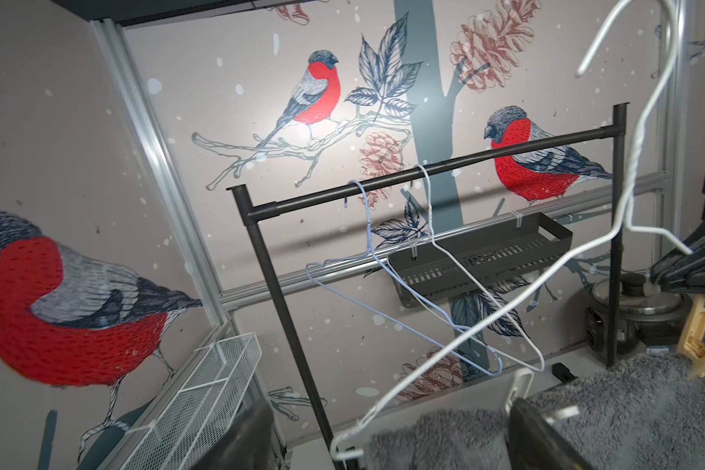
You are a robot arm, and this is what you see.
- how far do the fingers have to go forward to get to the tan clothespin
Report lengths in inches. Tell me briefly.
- The gripper's remaining advance to be level with the tan clothespin is 4 inches.
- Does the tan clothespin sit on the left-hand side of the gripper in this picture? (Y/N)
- N.
